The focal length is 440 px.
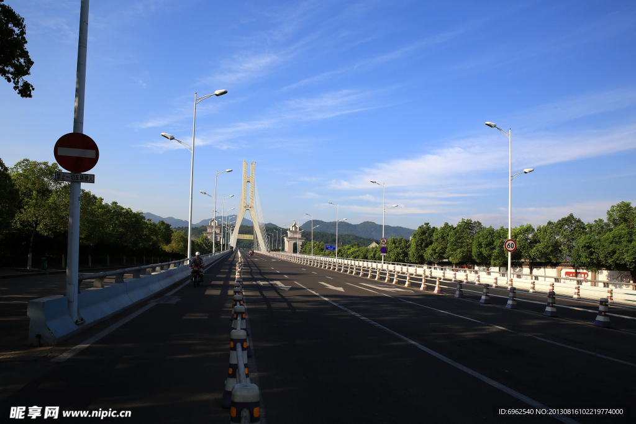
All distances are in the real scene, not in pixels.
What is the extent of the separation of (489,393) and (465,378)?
0.68 m

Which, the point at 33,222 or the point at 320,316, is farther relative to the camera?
the point at 33,222

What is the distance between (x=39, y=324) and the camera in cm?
770

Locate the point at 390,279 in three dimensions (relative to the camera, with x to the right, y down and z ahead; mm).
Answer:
(5386, 4993, 32656)

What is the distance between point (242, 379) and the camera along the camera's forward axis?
3.60 meters

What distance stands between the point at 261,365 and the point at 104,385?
2.26m

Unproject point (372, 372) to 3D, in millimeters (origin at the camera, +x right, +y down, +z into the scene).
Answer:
(839, 2473, 6770)

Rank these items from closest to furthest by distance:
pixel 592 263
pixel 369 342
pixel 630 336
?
pixel 369 342 < pixel 630 336 < pixel 592 263

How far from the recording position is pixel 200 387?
18.9 feet

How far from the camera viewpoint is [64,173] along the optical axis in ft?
28.6

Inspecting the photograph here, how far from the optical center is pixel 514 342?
9617 mm

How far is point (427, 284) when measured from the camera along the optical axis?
25016 mm

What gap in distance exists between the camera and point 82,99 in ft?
30.4

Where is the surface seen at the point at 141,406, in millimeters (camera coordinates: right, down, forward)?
(-2019, 2229, 5031)

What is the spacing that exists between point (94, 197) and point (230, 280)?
2844cm

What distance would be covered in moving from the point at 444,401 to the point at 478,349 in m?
3.60

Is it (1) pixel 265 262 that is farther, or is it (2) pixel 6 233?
(1) pixel 265 262

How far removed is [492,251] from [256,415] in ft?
264

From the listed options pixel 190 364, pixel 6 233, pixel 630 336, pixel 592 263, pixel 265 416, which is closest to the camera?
pixel 265 416

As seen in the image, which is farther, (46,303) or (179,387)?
(46,303)

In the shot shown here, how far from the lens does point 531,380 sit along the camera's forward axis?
6.55 meters

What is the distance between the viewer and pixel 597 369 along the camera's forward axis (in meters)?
7.43

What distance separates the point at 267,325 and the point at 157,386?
17.0 ft
